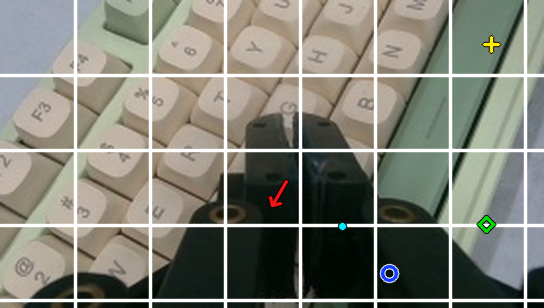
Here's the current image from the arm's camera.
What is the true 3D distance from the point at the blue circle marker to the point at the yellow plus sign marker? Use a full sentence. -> The vector from the point at the blue circle marker to the point at the yellow plus sign marker has a length of 89 millimeters.
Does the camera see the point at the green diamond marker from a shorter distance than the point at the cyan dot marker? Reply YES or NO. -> NO
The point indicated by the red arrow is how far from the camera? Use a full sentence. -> The camera is separated from the point indicated by the red arrow by 79 millimeters.
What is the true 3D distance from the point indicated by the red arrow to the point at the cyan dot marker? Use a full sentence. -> The distance from the point indicated by the red arrow to the point at the cyan dot marker is 14 millimeters.
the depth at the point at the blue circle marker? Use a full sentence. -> The picture puts the point at the blue circle marker at a depth of 62 millimeters.
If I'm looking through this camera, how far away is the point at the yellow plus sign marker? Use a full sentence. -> The distance between the lens and the point at the yellow plus sign marker is 123 millimeters.
